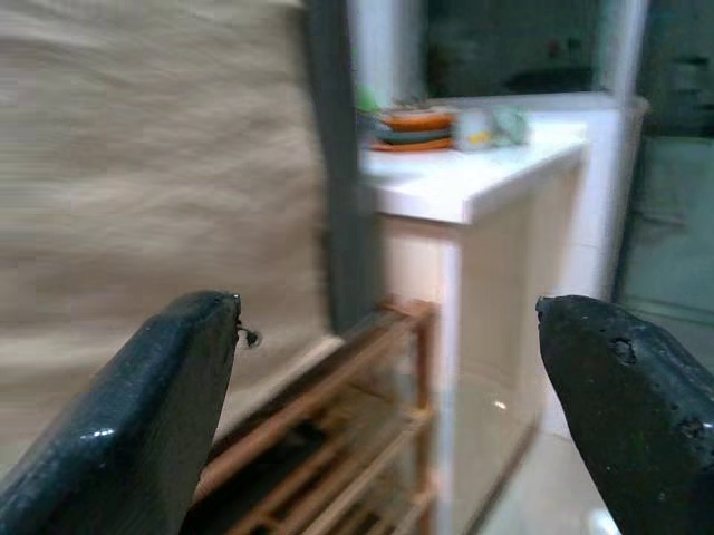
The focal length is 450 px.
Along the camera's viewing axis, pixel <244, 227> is 33.6 centimeters out.
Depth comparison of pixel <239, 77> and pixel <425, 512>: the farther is pixel <425, 512>.
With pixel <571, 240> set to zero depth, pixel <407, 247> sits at -33.6 centimeters.
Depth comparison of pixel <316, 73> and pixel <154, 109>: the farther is pixel <316, 73>.
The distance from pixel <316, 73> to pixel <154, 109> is 14.1 centimeters.
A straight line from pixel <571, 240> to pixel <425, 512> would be 60.9 centimeters long.
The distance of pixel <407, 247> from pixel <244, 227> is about 31.8 centimeters.
